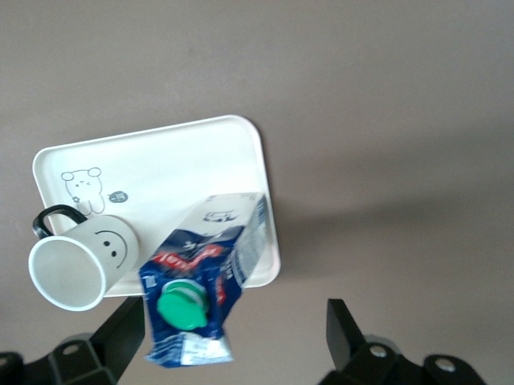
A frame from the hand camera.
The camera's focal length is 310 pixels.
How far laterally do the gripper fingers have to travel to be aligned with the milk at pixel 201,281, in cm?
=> For the fingers to line up with the milk at pixel 201,281, the hand should shift 2.8 cm left.
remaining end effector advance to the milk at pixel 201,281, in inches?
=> For the fingertips to be even with the milk at pixel 201,281, the arm must advance 1.9 in.
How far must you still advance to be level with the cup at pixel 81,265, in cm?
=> To be level with the cup at pixel 81,265, the gripper must still advance 24.2 cm.
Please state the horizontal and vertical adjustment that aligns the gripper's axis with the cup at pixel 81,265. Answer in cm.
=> In the gripper's frame, pointing the fingers straight at the cup at pixel 81,265 calls for a shift of 22.3 cm left and 6.3 cm down.
